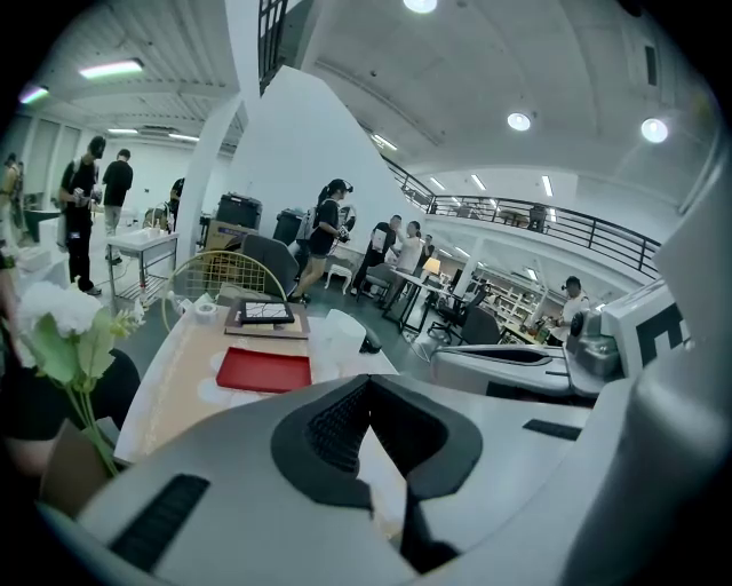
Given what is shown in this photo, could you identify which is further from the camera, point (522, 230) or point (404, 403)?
point (522, 230)

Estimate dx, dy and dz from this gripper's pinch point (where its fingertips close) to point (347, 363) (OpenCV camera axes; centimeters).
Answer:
(-6.4, 14.9, 35.1)

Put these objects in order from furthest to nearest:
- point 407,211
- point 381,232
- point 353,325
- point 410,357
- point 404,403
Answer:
point 407,211 > point 381,232 > point 410,357 > point 353,325 > point 404,403

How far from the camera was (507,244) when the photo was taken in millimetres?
3369

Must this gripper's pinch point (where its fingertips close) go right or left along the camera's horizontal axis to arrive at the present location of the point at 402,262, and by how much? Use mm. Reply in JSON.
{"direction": "right", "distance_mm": 594}

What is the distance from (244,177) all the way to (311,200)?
112.8cm

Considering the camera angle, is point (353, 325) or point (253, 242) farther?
point (253, 242)

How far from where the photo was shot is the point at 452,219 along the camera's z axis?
14.820ft

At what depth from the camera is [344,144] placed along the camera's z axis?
8.309ft

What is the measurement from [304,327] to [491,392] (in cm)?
49.4

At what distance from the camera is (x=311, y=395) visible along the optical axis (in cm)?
7.6

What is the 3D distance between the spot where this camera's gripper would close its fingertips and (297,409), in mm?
60

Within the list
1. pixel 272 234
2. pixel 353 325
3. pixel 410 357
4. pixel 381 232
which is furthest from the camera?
pixel 381 232

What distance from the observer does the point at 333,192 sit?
1.685 meters

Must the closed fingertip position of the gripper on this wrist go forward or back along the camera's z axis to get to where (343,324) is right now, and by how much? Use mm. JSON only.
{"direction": "forward", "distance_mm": 353}

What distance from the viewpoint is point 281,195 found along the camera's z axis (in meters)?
2.353

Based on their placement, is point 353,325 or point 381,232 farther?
point 381,232

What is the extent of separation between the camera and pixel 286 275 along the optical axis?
109.7 centimetres

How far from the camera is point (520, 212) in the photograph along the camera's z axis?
3106 millimetres

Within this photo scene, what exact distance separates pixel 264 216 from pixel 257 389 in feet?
9.250

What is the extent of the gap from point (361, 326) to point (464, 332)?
67.55 inches

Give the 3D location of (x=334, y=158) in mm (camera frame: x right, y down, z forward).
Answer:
(-569, -2318, 2551)

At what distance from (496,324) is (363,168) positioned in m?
3.333

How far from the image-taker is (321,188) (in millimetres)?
2645

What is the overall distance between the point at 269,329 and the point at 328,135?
338.2cm

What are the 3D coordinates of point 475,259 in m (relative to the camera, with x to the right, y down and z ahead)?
(2.800, -0.831, 4.019)

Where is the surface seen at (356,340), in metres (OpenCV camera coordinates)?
(-0.028, 0.128, 0.438)
